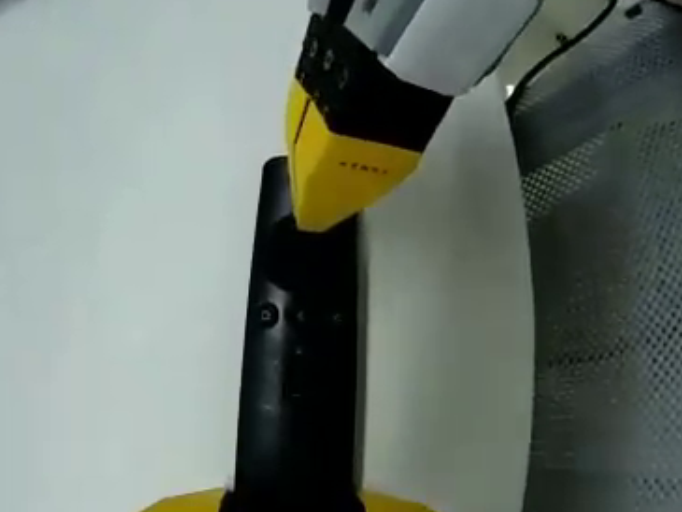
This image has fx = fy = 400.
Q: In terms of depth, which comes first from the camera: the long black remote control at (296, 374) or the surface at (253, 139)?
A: The long black remote control at (296, 374).
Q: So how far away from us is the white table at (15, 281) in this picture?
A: 13.2 cm.
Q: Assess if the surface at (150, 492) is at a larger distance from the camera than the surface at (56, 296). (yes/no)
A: No.
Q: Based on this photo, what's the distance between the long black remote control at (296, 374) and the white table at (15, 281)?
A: 13.3 cm.
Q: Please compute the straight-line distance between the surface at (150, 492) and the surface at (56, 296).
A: 8.8 cm.
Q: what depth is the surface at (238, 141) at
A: 17.3 cm.
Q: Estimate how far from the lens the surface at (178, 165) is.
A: 16.4 cm.
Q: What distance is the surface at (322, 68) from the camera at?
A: 9.5 cm.
